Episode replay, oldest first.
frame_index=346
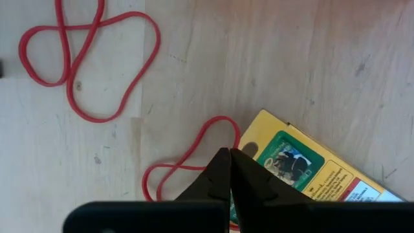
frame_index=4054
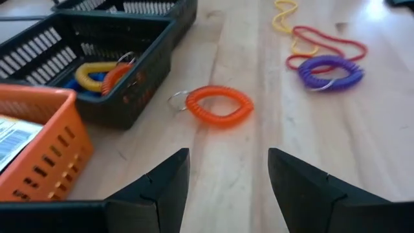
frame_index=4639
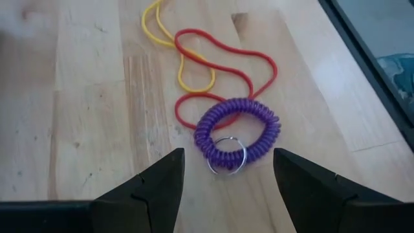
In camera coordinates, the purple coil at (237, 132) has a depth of 141 mm.
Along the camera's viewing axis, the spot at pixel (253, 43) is 173 mm out.
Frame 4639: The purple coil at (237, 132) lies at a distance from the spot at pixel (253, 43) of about 80 mm.
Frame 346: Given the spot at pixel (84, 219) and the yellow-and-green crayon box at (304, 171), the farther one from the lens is the yellow-and-green crayon box at (304, 171).
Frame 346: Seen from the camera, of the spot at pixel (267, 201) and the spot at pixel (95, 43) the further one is the spot at pixel (95, 43).
